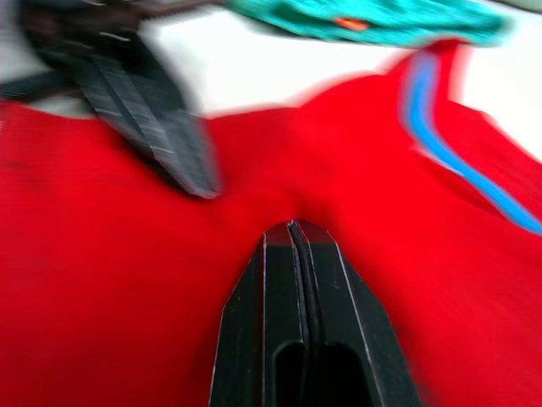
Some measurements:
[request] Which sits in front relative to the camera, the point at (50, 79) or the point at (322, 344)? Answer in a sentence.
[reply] That would be the point at (322, 344).
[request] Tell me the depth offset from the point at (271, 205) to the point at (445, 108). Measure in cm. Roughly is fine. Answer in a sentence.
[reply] The point at (445, 108) is 5 cm farther back.
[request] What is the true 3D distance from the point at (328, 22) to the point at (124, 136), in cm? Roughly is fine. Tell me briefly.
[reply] Somewhere around 18 cm.
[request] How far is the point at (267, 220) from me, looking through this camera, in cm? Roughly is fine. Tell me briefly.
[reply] About 10 cm.
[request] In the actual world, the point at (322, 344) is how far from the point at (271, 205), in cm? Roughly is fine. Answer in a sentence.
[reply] That's roughly 5 cm.
